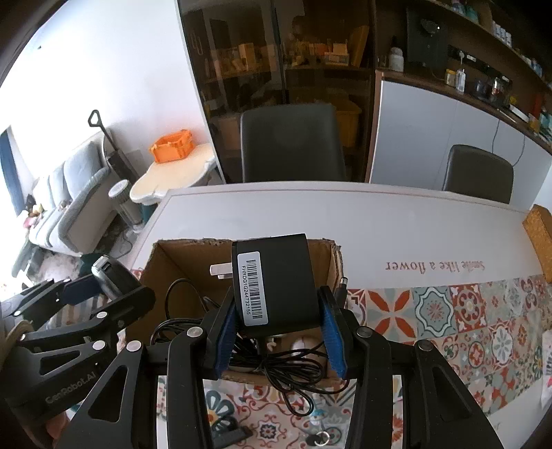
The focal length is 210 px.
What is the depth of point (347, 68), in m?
0.697
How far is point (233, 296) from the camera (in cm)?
10.5
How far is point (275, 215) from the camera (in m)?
0.478
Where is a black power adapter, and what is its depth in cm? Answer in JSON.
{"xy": [275, 290], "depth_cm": 10.3}
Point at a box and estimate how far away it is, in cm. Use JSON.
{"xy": [173, 259], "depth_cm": 28.2}
